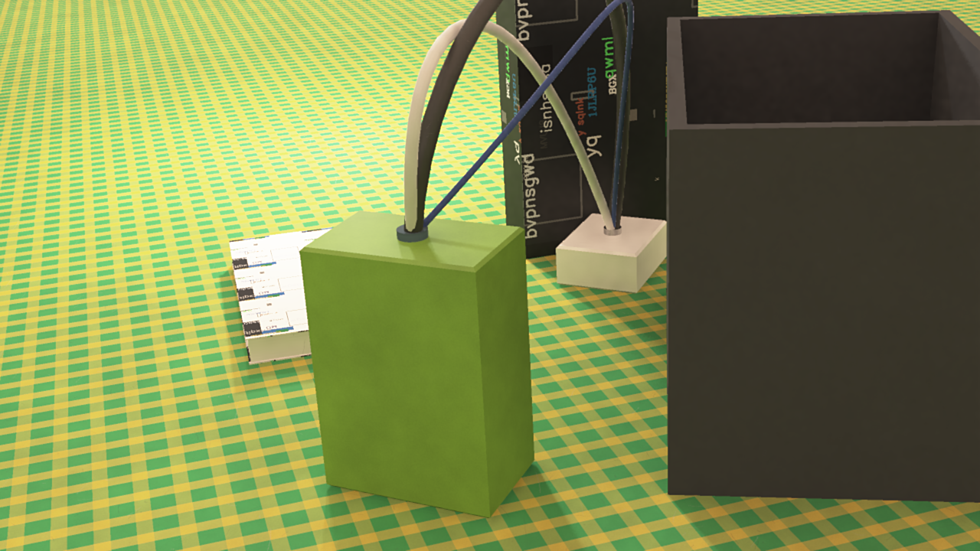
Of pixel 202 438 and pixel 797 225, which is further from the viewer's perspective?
pixel 202 438

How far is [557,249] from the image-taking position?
1.012 metres

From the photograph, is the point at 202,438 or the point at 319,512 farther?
the point at 202,438

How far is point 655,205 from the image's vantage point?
3.607 feet

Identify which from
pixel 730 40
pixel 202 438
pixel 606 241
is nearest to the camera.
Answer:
pixel 202 438

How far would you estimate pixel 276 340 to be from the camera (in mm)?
916

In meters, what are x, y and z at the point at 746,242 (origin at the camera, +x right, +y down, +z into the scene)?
(0.136, -0.017, 0.661)

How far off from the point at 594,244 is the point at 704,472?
327 millimetres

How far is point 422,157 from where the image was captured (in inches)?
26.14

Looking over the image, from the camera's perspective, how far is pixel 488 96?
162.2 cm

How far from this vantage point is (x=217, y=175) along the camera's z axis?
4.452ft

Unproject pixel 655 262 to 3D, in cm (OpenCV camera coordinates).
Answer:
(13.8, -1.1, 103.8)

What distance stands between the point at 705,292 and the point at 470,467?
16.4cm

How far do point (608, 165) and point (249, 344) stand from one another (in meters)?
0.352

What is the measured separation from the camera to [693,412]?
70.4cm

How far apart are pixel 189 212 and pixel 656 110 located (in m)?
0.484

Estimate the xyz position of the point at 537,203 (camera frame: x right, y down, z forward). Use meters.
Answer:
(0.041, -0.062, 1.065)

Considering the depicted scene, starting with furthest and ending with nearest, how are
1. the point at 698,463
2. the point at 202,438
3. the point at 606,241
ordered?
the point at 606,241 → the point at 202,438 → the point at 698,463

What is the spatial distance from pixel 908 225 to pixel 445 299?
0.804ft

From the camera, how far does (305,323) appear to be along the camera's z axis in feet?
3.044

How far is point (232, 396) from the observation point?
0.871 meters

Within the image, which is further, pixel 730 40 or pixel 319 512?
pixel 730 40

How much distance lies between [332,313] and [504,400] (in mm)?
109
